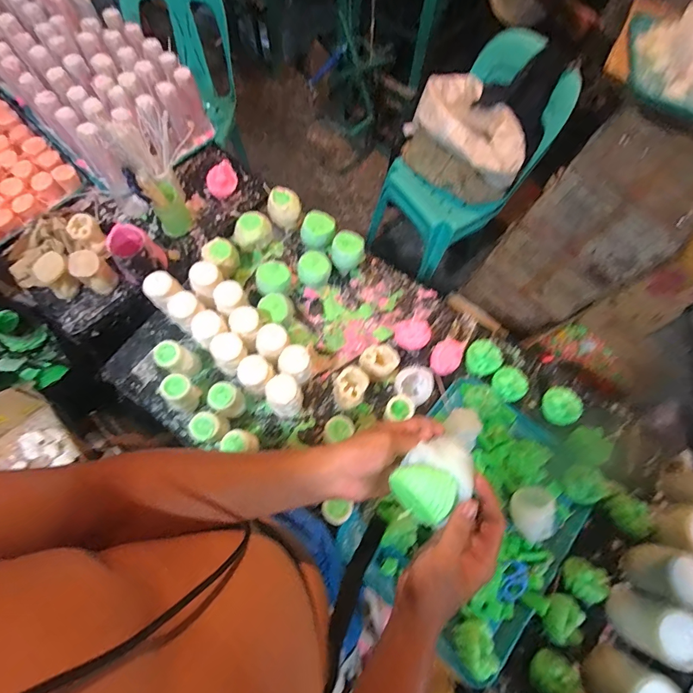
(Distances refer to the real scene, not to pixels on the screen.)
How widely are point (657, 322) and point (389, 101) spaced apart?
1.428m

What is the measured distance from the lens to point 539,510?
660 millimetres

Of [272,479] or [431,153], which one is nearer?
[272,479]

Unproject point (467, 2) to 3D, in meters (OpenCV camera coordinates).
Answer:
(0.440, -1.246, 1.378)

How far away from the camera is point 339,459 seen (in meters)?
0.412

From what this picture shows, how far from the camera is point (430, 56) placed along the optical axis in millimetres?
1490

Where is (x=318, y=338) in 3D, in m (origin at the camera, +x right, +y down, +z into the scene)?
(-0.061, -0.017, 0.841)

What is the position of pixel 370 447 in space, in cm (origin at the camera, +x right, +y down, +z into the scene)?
(2.6, 11.1, 41.5)

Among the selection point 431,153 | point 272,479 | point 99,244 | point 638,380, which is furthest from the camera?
point 638,380

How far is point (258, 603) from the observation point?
34.3 cm

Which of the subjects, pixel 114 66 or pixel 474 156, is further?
pixel 474 156

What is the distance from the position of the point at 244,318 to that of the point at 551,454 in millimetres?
665

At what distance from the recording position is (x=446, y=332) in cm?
84.7

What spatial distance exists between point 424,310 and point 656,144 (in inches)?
26.90

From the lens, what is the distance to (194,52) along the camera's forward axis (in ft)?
4.534

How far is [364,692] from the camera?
0.353 meters

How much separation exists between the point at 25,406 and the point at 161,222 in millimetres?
643

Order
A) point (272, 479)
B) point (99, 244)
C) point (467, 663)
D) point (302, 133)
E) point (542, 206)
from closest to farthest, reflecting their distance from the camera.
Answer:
point (272, 479) < point (467, 663) < point (99, 244) < point (542, 206) < point (302, 133)

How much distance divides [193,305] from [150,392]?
0.204 metres

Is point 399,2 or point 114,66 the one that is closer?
point 114,66

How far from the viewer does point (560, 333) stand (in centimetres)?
151.2

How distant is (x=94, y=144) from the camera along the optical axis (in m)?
0.841

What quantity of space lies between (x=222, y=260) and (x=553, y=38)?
1.110m
